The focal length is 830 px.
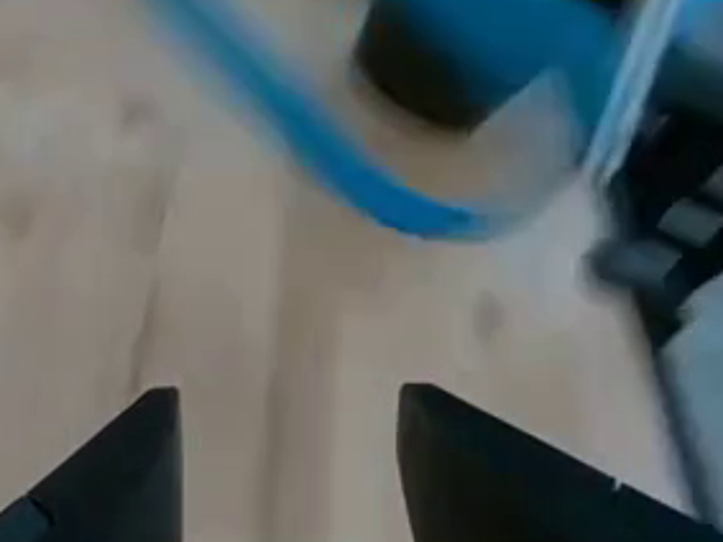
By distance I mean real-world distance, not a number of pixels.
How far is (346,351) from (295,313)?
0.078 ft

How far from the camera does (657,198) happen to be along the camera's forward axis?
0.660 metres

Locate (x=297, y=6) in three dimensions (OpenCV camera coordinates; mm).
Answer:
(-37, -148, 462)

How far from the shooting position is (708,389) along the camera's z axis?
2.078m

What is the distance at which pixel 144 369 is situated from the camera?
26.1cm

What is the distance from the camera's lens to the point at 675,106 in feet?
2.011

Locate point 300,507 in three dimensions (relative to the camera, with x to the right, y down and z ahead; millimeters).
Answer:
(-20, 74, 260)

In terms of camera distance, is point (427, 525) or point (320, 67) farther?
point (320, 67)

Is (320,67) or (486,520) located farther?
(320,67)

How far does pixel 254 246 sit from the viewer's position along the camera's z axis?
324 mm

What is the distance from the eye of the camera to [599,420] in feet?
1.193

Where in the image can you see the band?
[330,134]

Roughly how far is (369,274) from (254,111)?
96mm

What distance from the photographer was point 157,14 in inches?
15.41

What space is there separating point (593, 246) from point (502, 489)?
15.25 inches

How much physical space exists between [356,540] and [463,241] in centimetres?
16.7

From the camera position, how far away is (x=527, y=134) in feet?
1.625

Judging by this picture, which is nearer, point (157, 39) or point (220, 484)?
point (220, 484)
